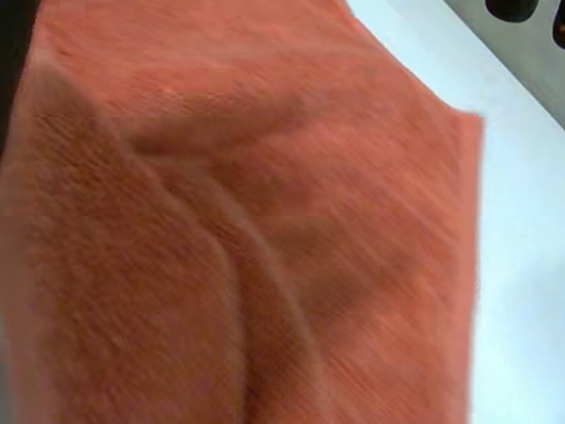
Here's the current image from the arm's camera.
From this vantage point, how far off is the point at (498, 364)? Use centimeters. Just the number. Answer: 27.6
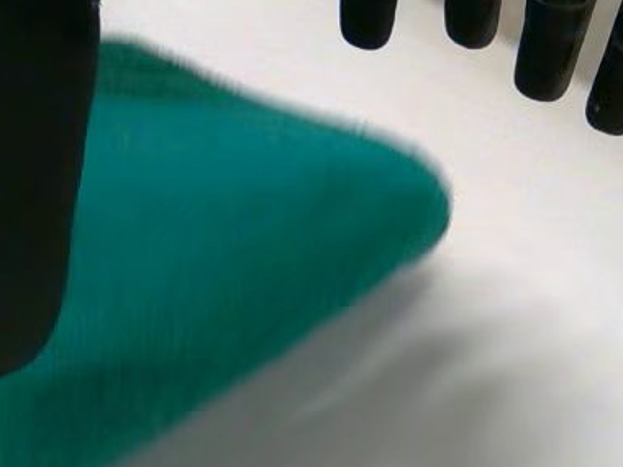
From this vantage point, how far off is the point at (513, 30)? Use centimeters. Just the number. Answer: 74.4
